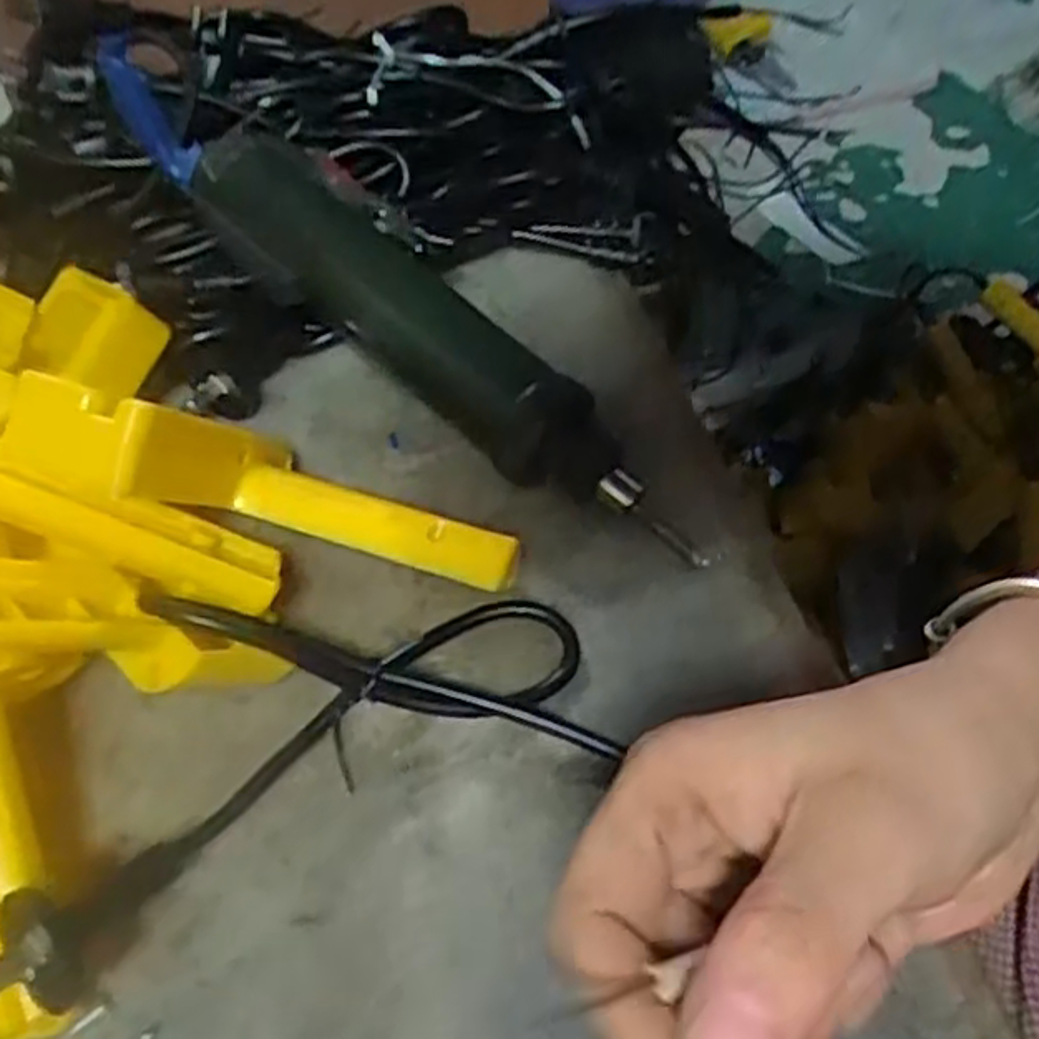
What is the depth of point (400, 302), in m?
0.381
